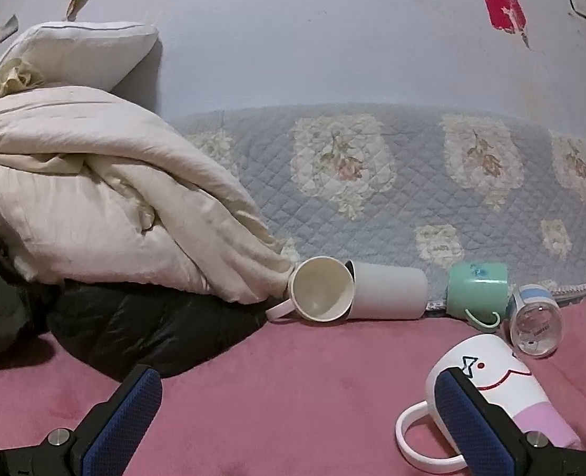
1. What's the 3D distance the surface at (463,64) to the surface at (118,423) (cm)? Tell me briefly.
Looks like 84 cm.
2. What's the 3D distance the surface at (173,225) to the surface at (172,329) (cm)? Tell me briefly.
Looks like 11 cm.
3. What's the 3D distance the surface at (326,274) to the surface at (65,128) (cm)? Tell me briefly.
Looks like 37 cm.
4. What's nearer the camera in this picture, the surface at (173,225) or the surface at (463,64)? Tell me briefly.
the surface at (173,225)
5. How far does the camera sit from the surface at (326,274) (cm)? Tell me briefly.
41 cm or so.
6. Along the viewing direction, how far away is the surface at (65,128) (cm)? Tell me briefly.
About 28 cm.
